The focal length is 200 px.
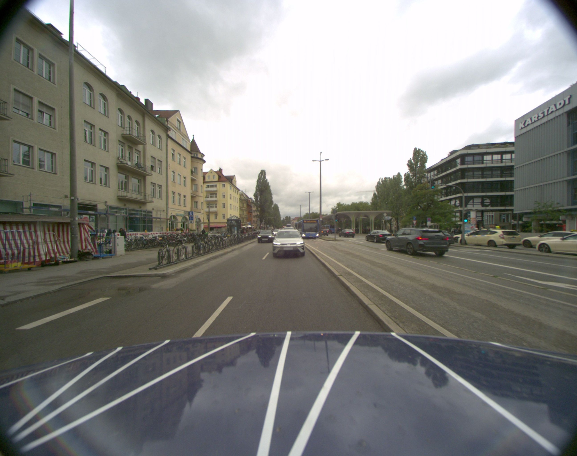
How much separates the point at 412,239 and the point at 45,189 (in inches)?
1107

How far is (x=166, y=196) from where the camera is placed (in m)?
33.6

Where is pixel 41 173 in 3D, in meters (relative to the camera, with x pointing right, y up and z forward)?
(-20.32, 4.63, 16.62)

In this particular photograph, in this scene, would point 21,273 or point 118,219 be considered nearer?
point 21,273

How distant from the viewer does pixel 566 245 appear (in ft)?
39.4

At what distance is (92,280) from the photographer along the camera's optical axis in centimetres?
686

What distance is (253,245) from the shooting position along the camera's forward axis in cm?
2115

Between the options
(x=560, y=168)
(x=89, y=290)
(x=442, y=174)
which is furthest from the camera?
(x=442, y=174)

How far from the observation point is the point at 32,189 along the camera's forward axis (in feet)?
52.6

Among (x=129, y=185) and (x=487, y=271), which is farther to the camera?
(x=129, y=185)

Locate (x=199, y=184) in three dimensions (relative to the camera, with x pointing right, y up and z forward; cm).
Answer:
(-2024, 1014, 4526)

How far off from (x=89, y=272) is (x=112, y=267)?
1.13 m

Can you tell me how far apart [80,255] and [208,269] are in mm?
6699

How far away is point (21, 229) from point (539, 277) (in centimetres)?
1977

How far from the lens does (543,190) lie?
3078 cm

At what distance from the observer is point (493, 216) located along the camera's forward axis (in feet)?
115

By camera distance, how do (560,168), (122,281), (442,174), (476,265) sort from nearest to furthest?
1. (122,281)
2. (476,265)
3. (560,168)
4. (442,174)

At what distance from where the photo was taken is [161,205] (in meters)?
32.2

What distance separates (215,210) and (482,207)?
75951mm

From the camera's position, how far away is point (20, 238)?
8002mm

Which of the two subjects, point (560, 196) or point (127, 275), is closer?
point (127, 275)

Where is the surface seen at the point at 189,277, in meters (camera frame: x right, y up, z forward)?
(-3.59, -1.72, 7.29)

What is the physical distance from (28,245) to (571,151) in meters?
54.4
